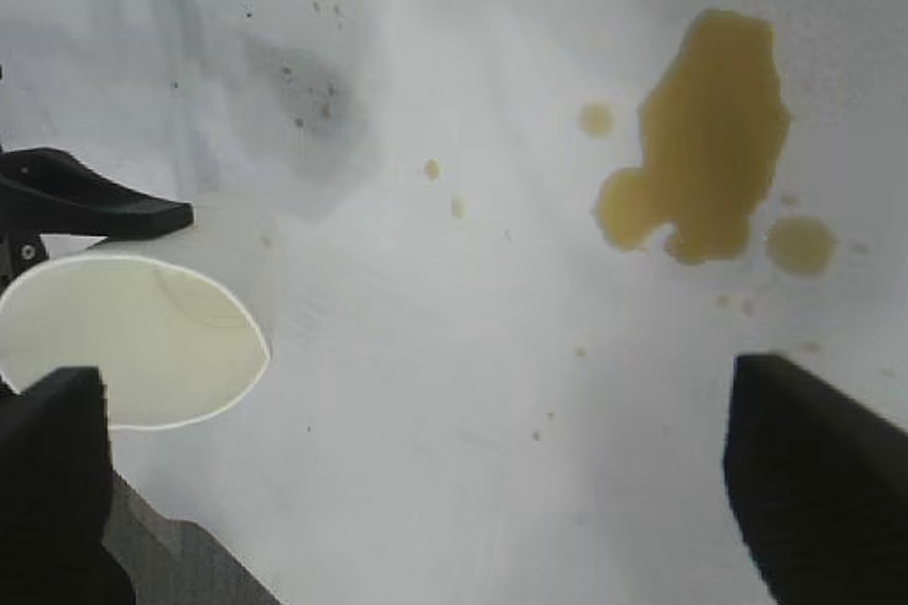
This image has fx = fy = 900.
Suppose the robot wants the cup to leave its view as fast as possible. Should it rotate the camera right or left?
Right.
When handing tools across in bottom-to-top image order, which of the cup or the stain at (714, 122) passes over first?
The cup.
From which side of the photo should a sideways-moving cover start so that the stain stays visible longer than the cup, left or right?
Left.
